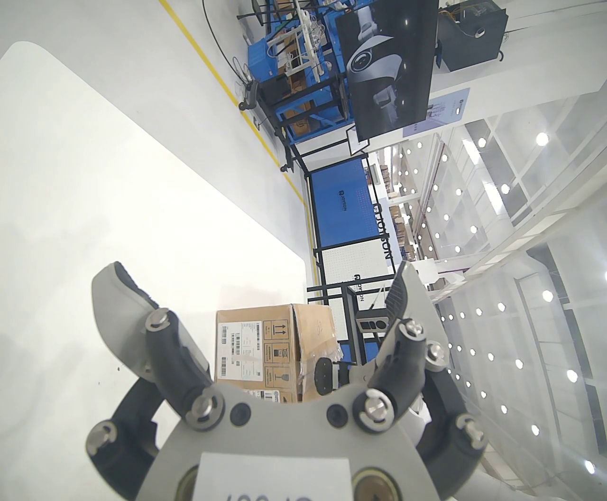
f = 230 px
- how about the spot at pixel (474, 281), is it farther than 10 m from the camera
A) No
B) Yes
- A
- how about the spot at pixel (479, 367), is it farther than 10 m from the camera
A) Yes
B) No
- B
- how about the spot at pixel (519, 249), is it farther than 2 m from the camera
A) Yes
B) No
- A
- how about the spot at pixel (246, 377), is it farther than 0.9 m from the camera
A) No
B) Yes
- A
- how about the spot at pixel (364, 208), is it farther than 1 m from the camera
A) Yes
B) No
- A
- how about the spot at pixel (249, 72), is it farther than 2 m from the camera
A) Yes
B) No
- A
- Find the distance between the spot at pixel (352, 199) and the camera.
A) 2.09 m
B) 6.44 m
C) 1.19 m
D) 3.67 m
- D
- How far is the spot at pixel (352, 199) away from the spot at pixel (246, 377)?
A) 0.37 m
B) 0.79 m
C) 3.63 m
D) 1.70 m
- C
